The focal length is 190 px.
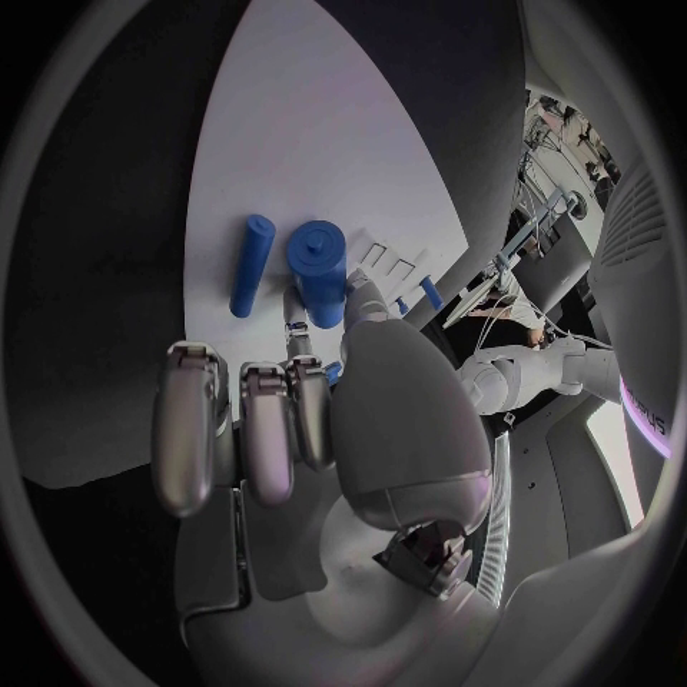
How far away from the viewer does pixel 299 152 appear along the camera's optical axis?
6.9cm

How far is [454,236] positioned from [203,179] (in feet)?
0.942

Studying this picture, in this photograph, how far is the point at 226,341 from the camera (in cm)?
13.9

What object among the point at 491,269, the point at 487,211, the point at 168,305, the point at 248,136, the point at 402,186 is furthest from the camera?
the point at 491,269

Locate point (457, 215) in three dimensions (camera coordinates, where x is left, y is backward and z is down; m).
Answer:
(-0.145, -0.190, -0.124)

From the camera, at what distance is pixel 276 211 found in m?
0.086

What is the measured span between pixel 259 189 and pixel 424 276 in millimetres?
252

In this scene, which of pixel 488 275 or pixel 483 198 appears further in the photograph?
pixel 488 275

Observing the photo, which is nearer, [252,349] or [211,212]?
[211,212]

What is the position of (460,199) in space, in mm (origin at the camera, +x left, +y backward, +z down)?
(-137, -169, -128)

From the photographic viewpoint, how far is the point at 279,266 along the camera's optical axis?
0.117 meters

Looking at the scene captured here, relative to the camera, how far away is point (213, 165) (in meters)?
0.053

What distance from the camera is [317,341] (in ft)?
0.794

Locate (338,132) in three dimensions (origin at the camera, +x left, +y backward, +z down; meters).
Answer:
(0.000, -0.070, -0.078)

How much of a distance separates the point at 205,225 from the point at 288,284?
0.070 meters

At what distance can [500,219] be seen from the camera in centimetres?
28.2

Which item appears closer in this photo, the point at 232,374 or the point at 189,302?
the point at 189,302

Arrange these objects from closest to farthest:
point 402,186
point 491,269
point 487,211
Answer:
point 402,186 < point 487,211 < point 491,269

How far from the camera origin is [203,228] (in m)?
0.069

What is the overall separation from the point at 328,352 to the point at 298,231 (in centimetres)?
21.1

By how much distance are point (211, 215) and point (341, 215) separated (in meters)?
0.076

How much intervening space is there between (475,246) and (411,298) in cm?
19.7

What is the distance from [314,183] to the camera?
86 mm
